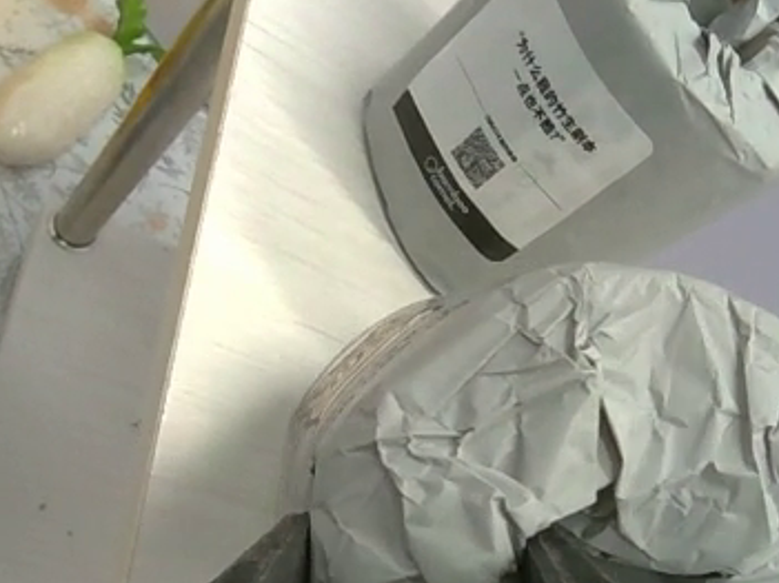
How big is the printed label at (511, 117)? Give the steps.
True size: about 6.2 cm
Endpoints: (457, 36), (574, 212)
Apparent size = sqrt((574 - 457)^2 + (212 - 36)^2) = 211 px
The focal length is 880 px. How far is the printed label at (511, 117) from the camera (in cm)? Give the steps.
Depth = focal length * true size / apparent size = 880 * 6.2 / 211 = 25.9 cm
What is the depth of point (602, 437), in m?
0.136
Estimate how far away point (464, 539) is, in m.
0.126
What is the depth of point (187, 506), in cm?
22.1
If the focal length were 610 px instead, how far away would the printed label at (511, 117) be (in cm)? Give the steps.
Depth = focal length * true size / apparent size = 610 * 6.2 / 211 = 17.9 cm
